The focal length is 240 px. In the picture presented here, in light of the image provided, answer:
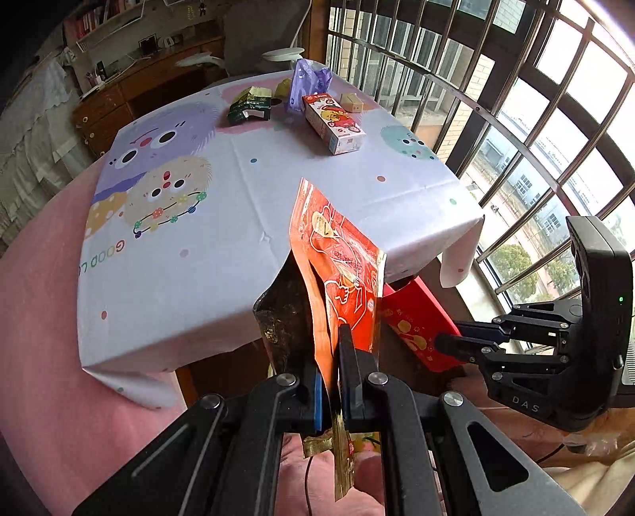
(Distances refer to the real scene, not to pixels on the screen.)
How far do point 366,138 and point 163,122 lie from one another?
467 millimetres

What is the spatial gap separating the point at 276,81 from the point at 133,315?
622 millimetres

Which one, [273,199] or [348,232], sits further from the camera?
[273,199]

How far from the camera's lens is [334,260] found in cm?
11.5

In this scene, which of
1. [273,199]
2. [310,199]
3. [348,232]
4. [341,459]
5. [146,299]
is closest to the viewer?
[341,459]

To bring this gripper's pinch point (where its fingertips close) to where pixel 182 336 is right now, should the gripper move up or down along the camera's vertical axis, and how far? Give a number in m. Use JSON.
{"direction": "down", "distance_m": 0.033}

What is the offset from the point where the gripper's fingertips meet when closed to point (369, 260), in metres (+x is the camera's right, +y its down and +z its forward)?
(0.028, -0.041, 0.019)

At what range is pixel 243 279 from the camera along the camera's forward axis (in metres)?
0.243

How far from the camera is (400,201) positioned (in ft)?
0.985

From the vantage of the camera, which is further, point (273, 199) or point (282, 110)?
point (282, 110)

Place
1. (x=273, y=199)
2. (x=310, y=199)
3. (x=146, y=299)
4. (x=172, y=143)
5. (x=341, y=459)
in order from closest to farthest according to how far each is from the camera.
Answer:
(x=341, y=459) < (x=310, y=199) < (x=146, y=299) < (x=273, y=199) < (x=172, y=143)

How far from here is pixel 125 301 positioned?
221 millimetres

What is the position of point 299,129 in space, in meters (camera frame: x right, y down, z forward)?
(-0.044, -0.246, 0.367)

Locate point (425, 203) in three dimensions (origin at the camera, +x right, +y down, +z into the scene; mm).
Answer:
(136, -93, 303)

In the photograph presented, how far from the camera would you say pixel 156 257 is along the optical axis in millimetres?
248

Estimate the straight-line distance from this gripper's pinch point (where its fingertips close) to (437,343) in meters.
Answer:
0.095

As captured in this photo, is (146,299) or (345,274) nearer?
(345,274)

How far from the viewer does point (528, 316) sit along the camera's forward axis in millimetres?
154

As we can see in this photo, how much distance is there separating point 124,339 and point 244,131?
374mm

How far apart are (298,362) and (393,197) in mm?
276

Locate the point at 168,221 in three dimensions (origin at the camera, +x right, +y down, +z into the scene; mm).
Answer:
(-210, -67, 271)

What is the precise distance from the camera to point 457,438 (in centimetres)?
4.2

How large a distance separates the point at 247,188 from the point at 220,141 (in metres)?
0.147

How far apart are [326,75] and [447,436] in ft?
1.795

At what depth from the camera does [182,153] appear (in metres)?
0.336

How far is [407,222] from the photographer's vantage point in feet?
0.937

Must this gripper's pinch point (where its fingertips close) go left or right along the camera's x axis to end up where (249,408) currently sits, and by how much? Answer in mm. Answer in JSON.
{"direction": "left", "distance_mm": 20}
